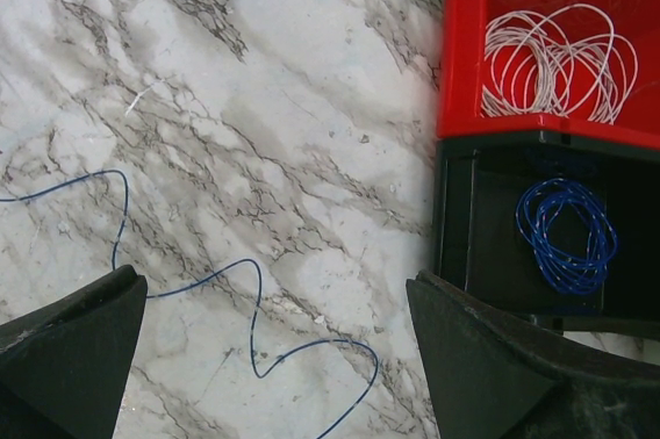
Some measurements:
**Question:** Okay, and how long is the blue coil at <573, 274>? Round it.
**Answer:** 4 inches

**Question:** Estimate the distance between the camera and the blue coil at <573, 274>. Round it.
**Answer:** 14 inches

